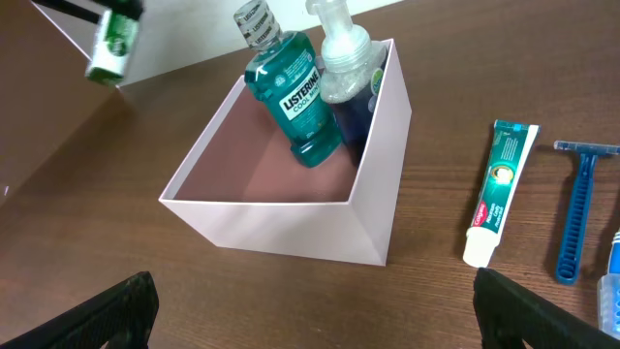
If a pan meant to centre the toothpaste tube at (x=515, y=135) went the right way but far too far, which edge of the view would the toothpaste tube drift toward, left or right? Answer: left
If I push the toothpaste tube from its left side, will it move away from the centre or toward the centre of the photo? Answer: away from the centre
